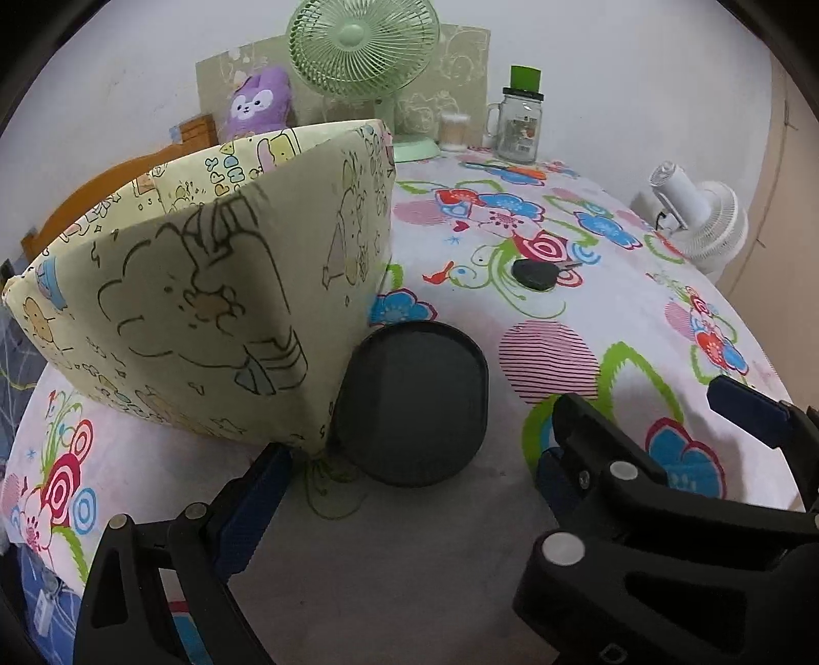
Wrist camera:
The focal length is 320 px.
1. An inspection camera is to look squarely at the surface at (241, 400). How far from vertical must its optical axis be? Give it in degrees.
90 deg
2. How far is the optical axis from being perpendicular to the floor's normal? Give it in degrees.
44 deg
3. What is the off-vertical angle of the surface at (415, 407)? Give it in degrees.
88 deg
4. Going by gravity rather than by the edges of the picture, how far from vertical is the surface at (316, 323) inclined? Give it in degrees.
1 deg
